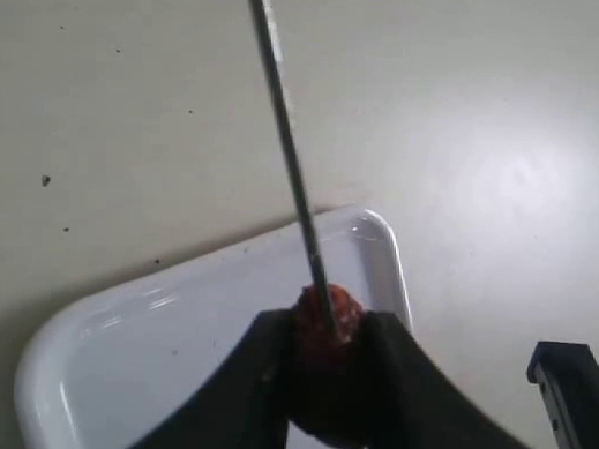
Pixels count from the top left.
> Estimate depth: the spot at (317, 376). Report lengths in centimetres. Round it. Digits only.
11
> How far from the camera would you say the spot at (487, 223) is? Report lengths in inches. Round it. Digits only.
16
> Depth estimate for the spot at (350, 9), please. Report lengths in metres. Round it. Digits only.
0.32
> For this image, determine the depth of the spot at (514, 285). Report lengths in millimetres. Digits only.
411
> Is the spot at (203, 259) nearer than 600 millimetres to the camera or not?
yes
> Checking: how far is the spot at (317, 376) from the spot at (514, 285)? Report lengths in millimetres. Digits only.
342
